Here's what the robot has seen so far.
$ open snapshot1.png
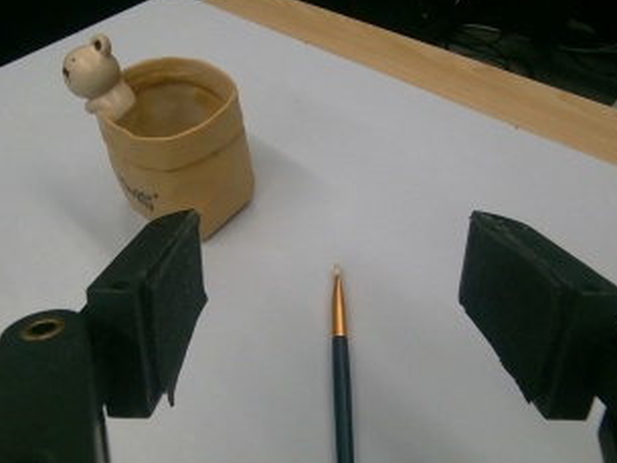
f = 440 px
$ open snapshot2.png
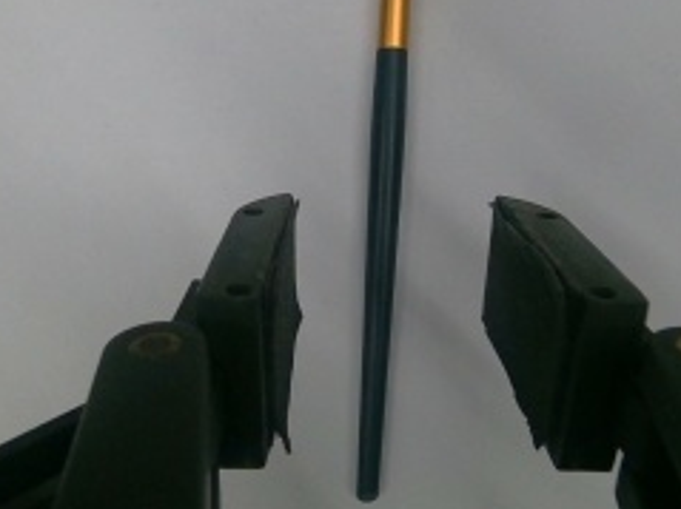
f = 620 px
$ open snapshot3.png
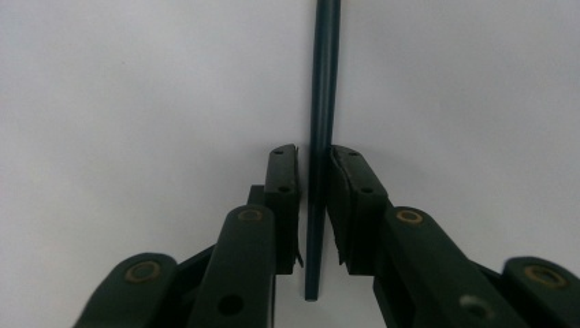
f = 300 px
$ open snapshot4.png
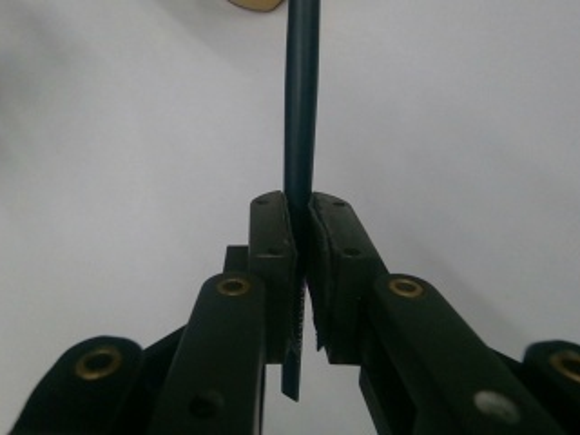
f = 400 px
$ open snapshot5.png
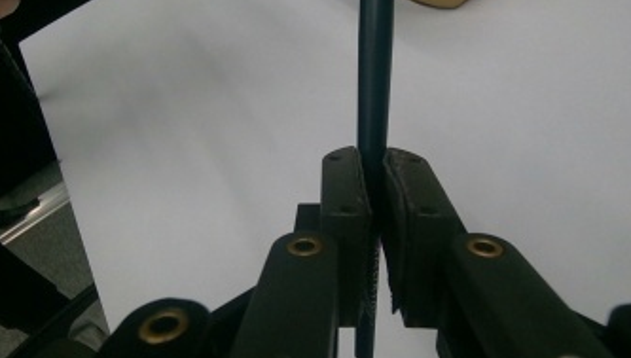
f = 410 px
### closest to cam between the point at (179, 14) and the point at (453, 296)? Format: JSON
{"answer": "point at (453, 296)"}

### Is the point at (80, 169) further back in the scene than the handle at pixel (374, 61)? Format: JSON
{"answer": true}

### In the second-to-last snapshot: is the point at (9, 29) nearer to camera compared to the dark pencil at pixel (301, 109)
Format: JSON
{"answer": false}

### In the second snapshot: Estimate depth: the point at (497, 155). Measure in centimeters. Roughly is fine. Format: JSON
{"answer_cm": 15}

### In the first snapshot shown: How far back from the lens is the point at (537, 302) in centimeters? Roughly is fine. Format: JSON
{"answer_cm": 8}

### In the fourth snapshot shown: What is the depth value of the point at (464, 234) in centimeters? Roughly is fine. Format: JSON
{"answer_cm": 18}

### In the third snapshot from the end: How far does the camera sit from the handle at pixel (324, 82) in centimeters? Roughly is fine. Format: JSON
{"answer_cm": 10}

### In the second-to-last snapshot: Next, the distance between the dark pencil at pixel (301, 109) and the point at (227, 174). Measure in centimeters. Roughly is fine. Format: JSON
{"answer_cm": 14}

